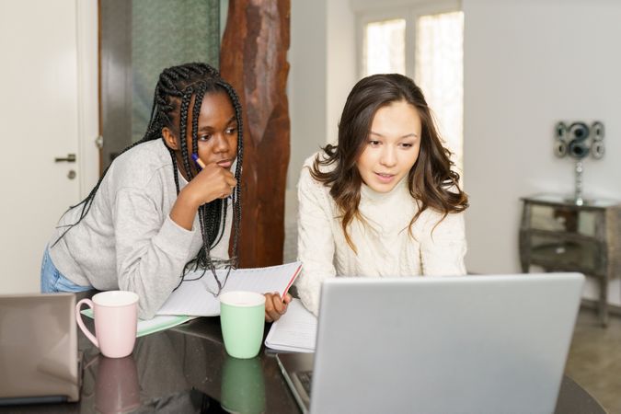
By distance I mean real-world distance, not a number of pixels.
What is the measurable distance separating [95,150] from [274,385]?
2704mm

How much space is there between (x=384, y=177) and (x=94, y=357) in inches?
24.7

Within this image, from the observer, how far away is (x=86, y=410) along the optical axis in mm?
815

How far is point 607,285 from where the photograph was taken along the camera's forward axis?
3770 mm

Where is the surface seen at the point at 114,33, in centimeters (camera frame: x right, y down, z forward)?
(-100, -88, 336)

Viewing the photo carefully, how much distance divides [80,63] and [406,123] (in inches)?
94.9

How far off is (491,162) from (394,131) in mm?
3447

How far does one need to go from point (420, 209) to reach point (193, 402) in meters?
0.71

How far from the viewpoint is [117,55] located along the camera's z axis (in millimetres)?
3377

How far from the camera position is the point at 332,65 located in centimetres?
532

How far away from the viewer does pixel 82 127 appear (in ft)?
10.7

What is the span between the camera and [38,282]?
10.5ft

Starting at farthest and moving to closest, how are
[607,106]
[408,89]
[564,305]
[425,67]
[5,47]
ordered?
[425,67]
[607,106]
[5,47]
[408,89]
[564,305]

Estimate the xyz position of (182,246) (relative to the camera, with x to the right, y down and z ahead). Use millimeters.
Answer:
(-230, 70, 1190)

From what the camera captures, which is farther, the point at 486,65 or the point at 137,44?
the point at 486,65

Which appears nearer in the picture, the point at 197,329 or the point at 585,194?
the point at 197,329

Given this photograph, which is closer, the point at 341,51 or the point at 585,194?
the point at 585,194

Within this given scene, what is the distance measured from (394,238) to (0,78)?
7.65 ft

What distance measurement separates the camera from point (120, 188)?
1.26 m

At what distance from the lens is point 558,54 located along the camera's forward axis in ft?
13.4

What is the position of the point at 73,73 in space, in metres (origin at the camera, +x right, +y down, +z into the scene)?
(-1.16, -0.65, 3.22)

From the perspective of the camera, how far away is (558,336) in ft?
2.45

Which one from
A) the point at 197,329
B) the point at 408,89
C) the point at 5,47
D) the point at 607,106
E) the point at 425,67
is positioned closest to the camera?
the point at 197,329
